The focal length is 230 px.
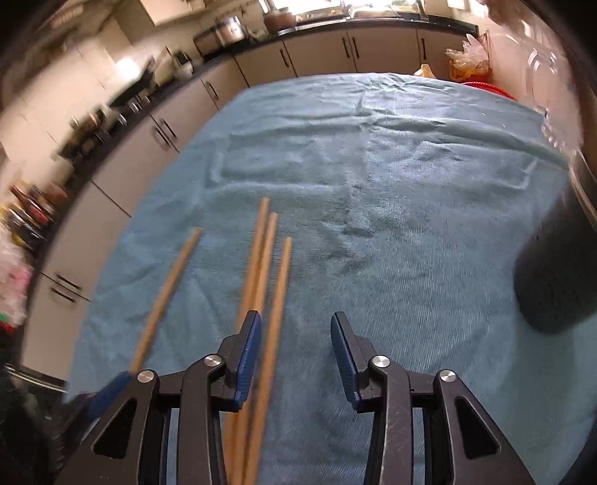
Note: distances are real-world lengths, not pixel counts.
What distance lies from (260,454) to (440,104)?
405 mm

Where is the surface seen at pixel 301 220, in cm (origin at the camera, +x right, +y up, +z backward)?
(0.6, 2.9, -17.6)

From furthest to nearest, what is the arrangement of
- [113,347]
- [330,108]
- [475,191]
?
1. [330,108]
2. [113,347]
3. [475,191]

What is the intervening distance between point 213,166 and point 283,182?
116 millimetres

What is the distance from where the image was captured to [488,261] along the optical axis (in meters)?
0.12

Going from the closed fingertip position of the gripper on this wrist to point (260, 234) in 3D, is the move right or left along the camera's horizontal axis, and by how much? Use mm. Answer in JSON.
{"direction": "left", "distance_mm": 27}

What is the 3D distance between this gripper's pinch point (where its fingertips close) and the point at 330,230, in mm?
71

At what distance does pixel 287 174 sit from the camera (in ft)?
0.68

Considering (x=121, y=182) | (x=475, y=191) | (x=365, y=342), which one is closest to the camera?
(x=365, y=342)

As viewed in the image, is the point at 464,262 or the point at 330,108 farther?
the point at 330,108

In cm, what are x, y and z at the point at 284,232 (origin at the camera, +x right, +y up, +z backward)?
(-0.7, 2.0, -17.5)

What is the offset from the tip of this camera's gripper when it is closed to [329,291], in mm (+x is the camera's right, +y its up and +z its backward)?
(21, 15, -13)

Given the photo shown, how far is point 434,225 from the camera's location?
140 mm

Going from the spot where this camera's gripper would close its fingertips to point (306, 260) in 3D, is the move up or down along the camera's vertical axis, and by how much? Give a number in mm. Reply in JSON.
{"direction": "up", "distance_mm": 35}

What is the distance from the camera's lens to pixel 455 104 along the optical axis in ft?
0.67

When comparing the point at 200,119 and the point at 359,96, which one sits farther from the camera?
the point at 200,119

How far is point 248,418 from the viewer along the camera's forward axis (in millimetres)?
112

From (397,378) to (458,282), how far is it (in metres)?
0.09

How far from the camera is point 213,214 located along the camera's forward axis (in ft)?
0.69

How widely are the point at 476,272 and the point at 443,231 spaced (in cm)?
3.8

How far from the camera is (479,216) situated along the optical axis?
0.430 ft

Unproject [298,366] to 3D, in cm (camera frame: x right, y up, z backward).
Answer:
(0.3, -6.4, -12.5)

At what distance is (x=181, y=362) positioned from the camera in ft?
0.48

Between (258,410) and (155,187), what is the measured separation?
0.33 metres

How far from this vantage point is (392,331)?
11.9 cm

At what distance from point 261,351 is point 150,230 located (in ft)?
0.69
